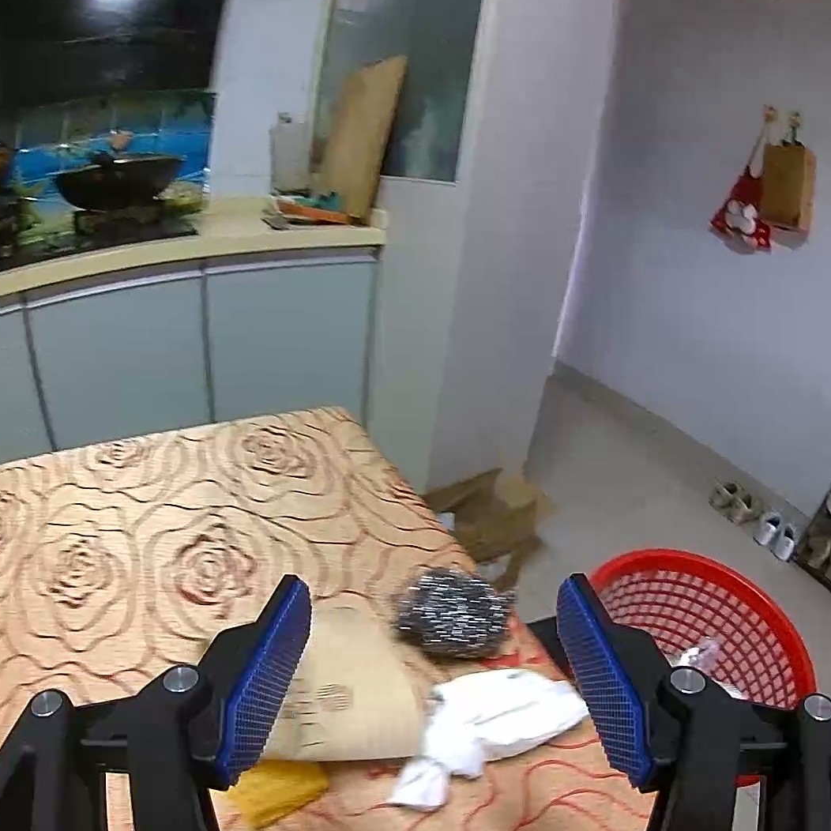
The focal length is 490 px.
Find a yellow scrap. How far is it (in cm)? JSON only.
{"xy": [276, 790], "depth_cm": 16.7}
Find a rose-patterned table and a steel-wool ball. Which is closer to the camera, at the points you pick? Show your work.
Rose-patterned table: at (35, 533), depth ~ 27.3 cm
Steel-wool ball: at (453, 624), depth ~ 23.7 cm
Comparison: 23.7 < 27.3
Closer: steel-wool ball
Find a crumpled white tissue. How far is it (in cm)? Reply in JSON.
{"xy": [494, 719], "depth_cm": 20.2}
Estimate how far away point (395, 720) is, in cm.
18.3
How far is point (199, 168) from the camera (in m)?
1.091
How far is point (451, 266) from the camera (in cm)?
82.8
